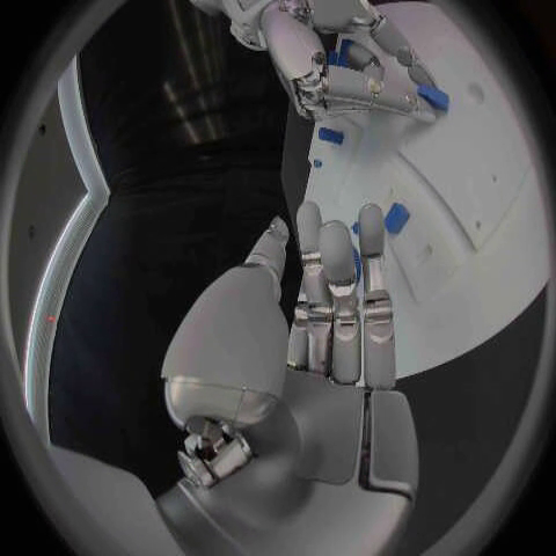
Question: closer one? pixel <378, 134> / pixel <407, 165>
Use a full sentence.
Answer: Checking pixel <378, 134> against pixel <407, 165>, the one with less depth is pixel <407, 165>.

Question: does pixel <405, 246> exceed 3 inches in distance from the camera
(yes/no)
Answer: Yes

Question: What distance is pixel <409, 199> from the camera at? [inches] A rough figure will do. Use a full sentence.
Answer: Pixel <409, 199> is at a depth of 4 inches.

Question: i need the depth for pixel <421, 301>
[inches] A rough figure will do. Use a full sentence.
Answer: Looking through the camera, pixel <421, 301> is about 4 inches away.

